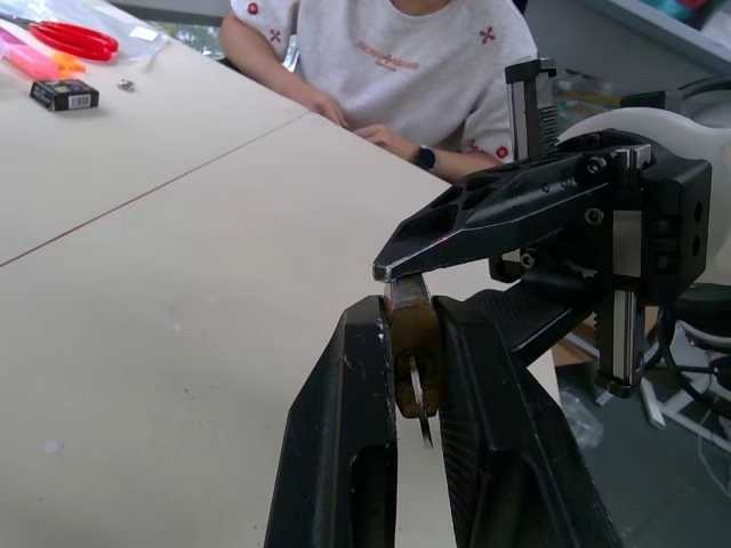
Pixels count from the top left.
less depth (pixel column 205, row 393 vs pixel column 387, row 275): pixel column 387, row 275
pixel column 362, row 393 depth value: 6.5 centimetres
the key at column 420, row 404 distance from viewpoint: 8.8 centimetres
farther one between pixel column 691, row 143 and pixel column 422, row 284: pixel column 691, row 143
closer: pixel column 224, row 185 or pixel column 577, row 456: pixel column 577, row 456
